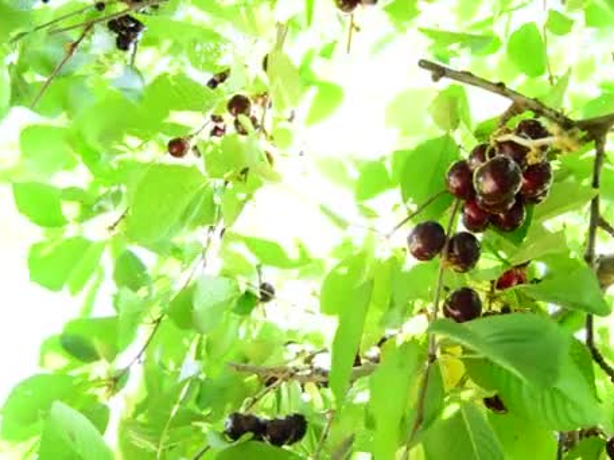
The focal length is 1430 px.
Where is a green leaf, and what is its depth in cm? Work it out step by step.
Location: (512, 343)
Edge pixels: (434, 322), (564, 354)
Size in the image = sqrt((564 - 434)^2 + (354 - 322)^2) = 134 px
Physical size: about 4.6 cm
Distance = focal length * physical size / size in the image = 1430 * 4.6 / 134 = 49.1 cm
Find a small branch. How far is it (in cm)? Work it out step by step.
Location: (498, 90)
Edge pixels: (419, 61), (574, 123)
Size in the image = sqrt((574 - 419)^2 + (123 - 61)^2) = 167 px
Physical size: about 6.9 cm
Distance = focal length * physical size / size in the image = 1430 * 6.9 / 167 = 59.1 cm
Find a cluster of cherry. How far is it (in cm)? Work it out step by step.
Location: (486, 207)
Edge pixels: (443, 312), (532, 119)
Size in the image = sqrt((532 - 443)^2 + (312 - 119)^2) = 213 px
Physical size: about 8.7 cm
Distance = focal length * physical size / size in the image = 1430 * 8.7 / 213 = 58.4 cm
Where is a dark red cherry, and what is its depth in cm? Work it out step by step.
Location: (497, 179)
Edge pixels: (477, 193), (517, 166)
Size in the image = sqrt((517 - 477)^2 + (193 - 166)^2) = 48 px
Physical size: about 1.9 cm
Distance = focal length * physical size / size in the image = 1430 * 1.9 / 48 = 56.6 cm
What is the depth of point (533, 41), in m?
0.739
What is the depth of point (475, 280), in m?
0.588
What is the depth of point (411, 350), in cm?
52.9
